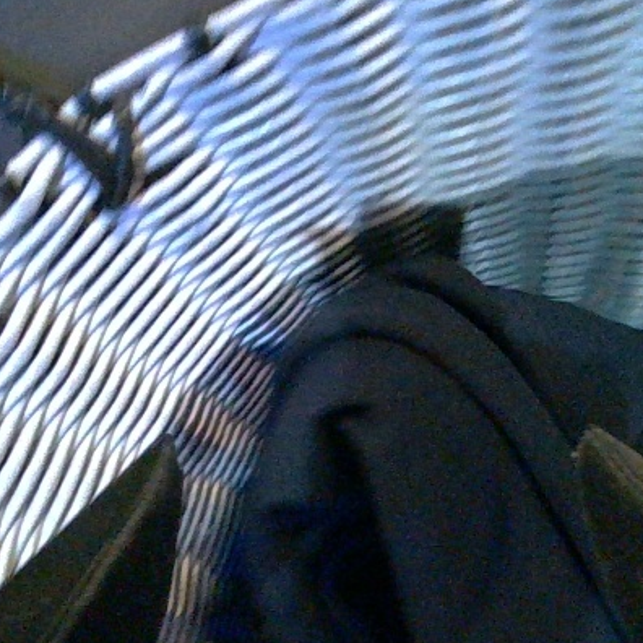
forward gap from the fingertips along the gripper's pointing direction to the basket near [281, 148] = 5.4 in
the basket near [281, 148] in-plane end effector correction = 0.7 in left, 0.2 in up
